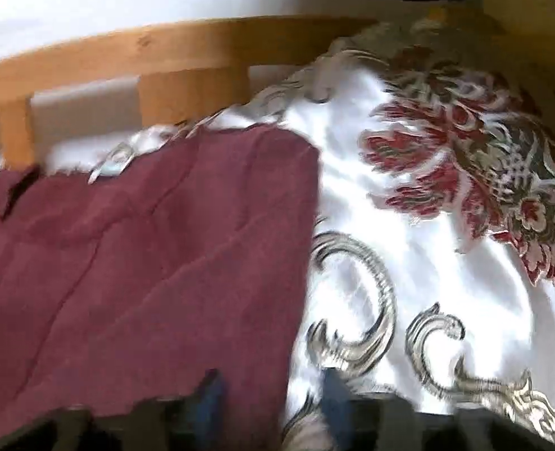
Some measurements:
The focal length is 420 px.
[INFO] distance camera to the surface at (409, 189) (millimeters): 202
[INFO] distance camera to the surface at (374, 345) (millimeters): 157
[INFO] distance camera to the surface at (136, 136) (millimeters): 399
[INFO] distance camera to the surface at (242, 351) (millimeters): 164
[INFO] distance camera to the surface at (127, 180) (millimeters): 308
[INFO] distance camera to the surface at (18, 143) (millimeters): 419
